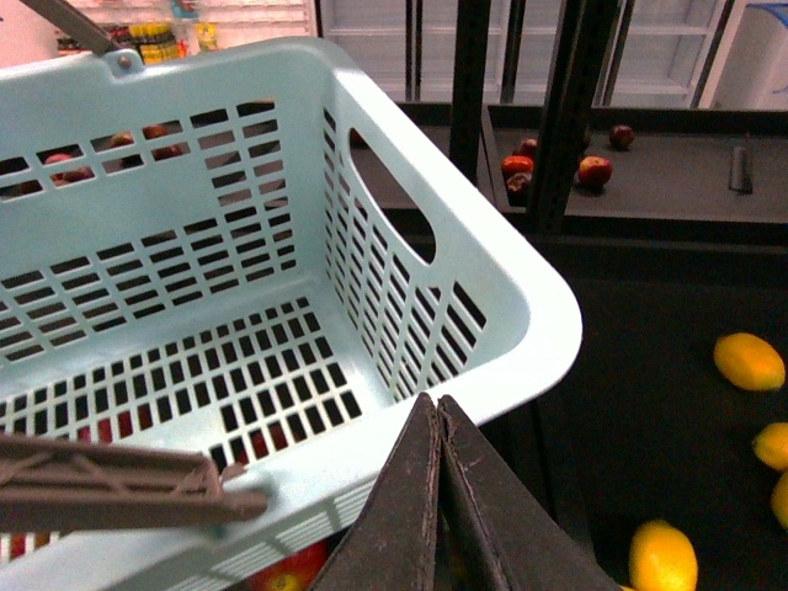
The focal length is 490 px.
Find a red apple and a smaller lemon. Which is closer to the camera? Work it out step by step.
Red apple: pixel (595, 171), depth ≈ 111.2 cm
Smaller lemon: pixel (745, 357), depth ≈ 62.5 cm
Compare the depths: 62.5 < 111.2
Closer to the camera: smaller lemon
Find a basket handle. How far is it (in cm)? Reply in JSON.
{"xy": [89, 30], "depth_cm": 26.7}
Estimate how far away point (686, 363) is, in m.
0.679
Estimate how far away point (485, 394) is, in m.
0.148
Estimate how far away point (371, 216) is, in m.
0.291
